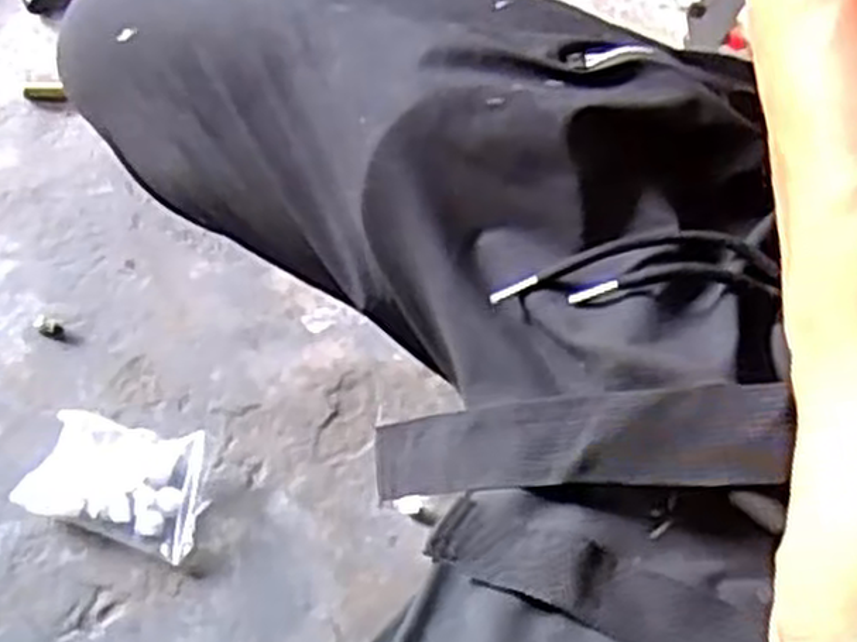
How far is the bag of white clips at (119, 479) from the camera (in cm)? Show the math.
Opposite edges: (17, 484), (193, 550)
Physical span ≈ 11.5 cm
Span in pixels = √((193 − 17)² + (550 − 484)²) = 188 px
Focal length ≈ 1010 px
Distance from the camera = focal length × physical span / span in pixels = 1010 × 11.5 / 188 = 61.8 cm
